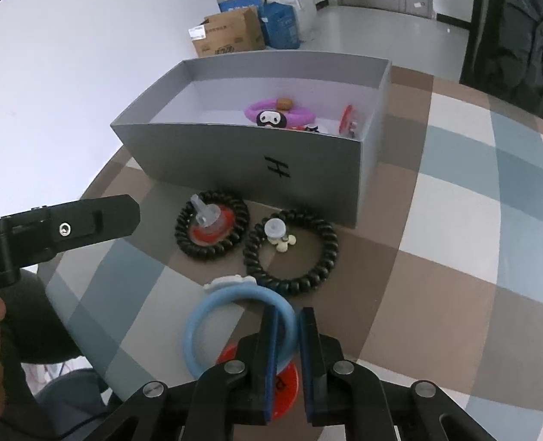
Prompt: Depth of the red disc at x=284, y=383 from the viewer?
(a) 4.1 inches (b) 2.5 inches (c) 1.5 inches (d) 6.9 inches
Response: (a) 4.1 inches

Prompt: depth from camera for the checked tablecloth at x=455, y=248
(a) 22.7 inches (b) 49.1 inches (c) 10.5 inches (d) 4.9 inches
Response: (d) 4.9 inches

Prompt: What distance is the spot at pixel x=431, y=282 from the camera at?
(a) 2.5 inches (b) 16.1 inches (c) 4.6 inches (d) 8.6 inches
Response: (c) 4.6 inches

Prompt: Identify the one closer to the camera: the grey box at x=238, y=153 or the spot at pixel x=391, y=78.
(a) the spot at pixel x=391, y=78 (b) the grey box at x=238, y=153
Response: (b) the grey box at x=238, y=153

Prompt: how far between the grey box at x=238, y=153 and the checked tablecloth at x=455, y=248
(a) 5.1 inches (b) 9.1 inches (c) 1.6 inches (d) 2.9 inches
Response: (a) 5.1 inches

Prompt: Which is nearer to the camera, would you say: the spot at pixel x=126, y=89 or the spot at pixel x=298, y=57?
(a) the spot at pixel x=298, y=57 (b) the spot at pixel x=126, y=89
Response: (a) the spot at pixel x=298, y=57

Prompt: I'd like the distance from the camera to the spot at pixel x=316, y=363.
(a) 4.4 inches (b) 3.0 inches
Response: (b) 3.0 inches

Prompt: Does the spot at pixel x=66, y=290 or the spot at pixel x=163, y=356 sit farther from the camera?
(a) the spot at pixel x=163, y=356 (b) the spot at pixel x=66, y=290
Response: (b) the spot at pixel x=66, y=290

